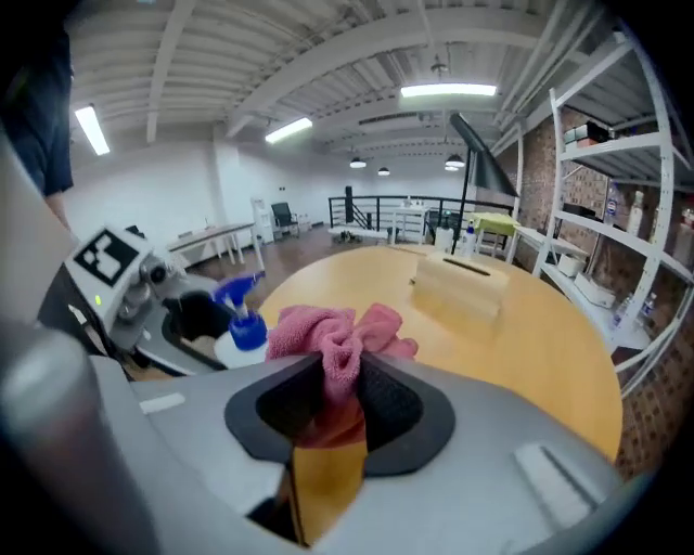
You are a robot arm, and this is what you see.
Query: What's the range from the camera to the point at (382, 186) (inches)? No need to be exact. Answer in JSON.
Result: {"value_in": 203}
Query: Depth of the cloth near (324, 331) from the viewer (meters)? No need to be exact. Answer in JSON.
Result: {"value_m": 0.11}
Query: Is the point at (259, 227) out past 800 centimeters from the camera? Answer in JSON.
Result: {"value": false}
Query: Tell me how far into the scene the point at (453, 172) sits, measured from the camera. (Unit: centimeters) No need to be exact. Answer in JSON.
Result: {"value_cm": 397}
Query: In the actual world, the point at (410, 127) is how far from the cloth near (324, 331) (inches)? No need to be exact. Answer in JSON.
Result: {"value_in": 185}
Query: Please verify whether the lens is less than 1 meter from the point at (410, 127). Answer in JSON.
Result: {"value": false}
